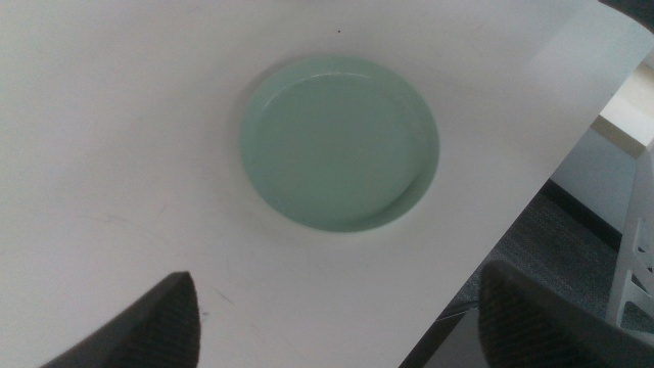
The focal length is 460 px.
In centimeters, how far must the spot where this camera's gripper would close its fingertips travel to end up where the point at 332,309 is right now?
27.3

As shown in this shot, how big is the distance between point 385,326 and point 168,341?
301 mm

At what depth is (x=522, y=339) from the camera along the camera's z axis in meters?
0.096

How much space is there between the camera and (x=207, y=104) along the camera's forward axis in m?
0.469

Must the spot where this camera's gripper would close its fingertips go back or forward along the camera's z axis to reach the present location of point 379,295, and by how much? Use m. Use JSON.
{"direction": "forward", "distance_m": 0.269}

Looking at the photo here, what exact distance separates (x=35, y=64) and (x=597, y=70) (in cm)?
59.4

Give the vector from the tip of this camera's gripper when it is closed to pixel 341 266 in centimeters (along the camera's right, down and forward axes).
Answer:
(0.5, 4.0, 27.9)

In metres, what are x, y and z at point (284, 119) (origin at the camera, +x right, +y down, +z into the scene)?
(-0.046, -0.066, 0.452)

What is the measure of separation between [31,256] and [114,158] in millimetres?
107

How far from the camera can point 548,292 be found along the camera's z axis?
9.7 centimetres

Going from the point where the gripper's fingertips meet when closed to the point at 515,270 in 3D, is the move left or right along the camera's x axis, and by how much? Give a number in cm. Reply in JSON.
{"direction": "right", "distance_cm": 4.0}

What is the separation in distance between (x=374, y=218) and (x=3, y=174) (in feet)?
1.108

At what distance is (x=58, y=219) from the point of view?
0.404m

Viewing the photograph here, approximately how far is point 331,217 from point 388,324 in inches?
4.02

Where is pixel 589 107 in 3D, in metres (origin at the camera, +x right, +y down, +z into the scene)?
(0.268, -0.082, 0.484)

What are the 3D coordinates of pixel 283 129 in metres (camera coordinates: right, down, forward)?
(-0.047, -0.055, 0.445)

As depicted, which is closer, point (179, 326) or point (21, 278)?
point (179, 326)

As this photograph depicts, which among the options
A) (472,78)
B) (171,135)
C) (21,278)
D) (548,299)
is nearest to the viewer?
(548,299)

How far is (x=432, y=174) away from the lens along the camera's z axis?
0.416 meters

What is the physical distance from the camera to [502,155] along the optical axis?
1.496 ft

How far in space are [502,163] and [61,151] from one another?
41.8 centimetres

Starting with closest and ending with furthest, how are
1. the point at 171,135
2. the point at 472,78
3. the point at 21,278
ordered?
the point at 21,278
the point at 171,135
the point at 472,78

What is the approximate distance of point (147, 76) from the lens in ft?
1.570

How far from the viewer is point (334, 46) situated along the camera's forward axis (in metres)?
0.516

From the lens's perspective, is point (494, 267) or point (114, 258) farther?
point (114, 258)

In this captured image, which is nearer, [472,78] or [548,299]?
[548,299]

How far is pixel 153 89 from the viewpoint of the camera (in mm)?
472
